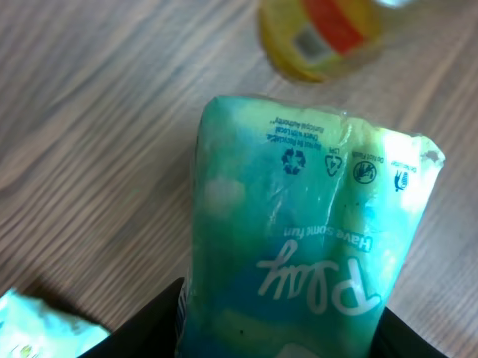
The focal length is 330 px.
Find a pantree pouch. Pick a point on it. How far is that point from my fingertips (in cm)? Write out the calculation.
Where the fingertips would meet: at (264, 296), depth ~ 9.5 cm
Pantree pouch: at (314, 184), depth ~ 6.5 cm
Forward = object depth - fingertip depth = 6.5 - 9.5 = -3.0 cm
Right of the fingertips ~ 1.0 cm
Down from the fingertips ~ -3.3 cm
Distance = sqrt(forward**2 + right**2 + down**2) = sqrt((-3.0)**2 + 1.0**2 + (-3.3)**2) = 4.6 cm
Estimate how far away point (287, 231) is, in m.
0.065
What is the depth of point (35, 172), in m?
0.185
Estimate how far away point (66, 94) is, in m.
0.181
